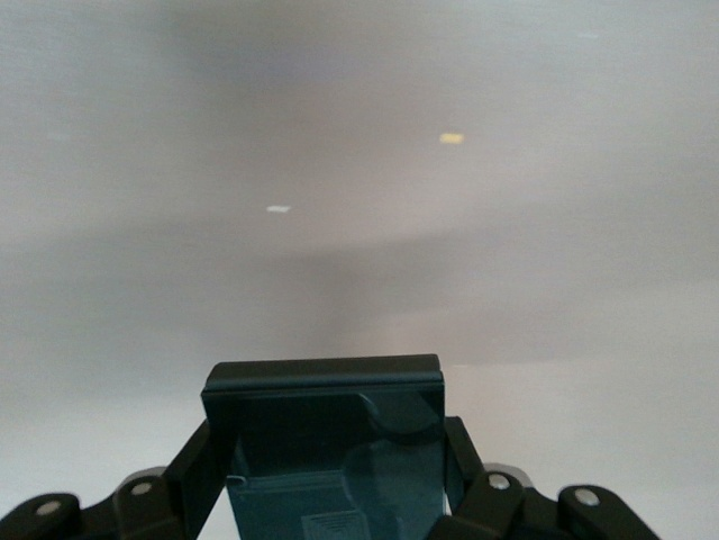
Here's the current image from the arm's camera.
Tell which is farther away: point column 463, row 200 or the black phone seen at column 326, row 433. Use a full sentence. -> Of point column 463, row 200 and the black phone seen at column 326, row 433, the more remote from the camera is point column 463, row 200.
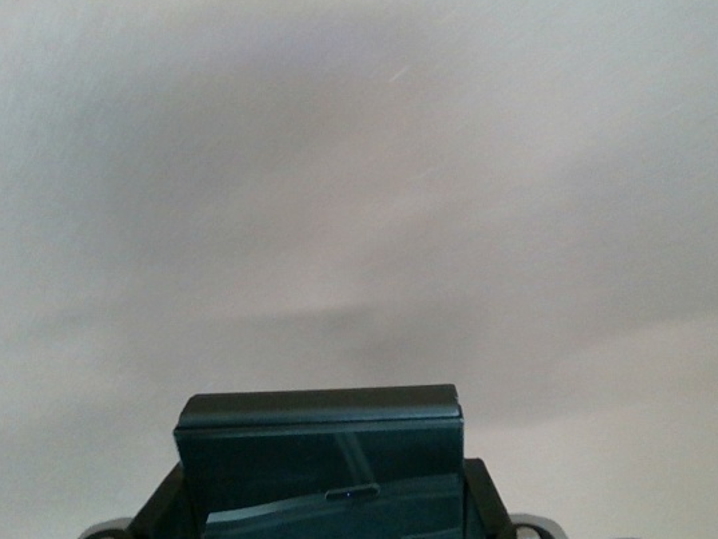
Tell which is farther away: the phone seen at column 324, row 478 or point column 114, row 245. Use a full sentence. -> Of the phone seen at column 324, row 478 and point column 114, row 245, the more remote from the camera is point column 114, row 245.
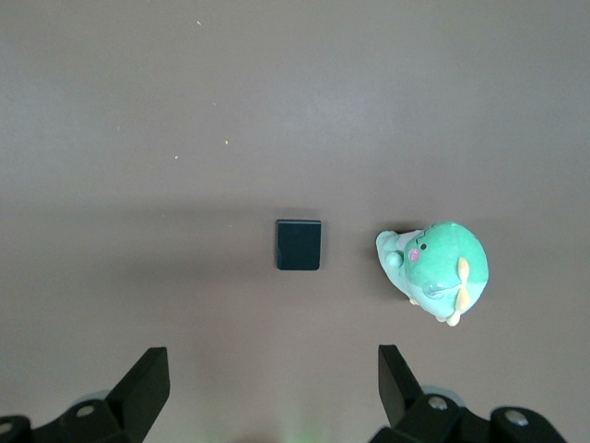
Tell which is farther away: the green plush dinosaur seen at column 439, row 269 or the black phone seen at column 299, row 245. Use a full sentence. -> Of the green plush dinosaur seen at column 439, row 269 and the black phone seen at column 299, row 245, the more remote from the camera is the black phone.
